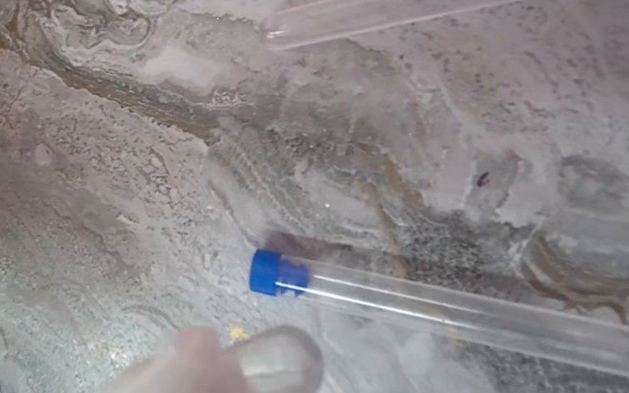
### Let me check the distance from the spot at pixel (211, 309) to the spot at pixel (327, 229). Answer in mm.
~58 mm

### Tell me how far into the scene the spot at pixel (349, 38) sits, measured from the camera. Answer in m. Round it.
I'd say 0.21 m.

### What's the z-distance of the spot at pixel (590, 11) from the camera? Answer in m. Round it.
Roughly 0.20 m from the viewpoint.

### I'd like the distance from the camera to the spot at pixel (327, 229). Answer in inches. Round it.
9 in.

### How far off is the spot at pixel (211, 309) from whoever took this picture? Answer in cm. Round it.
Around 24 cm.

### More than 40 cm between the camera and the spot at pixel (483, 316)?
No

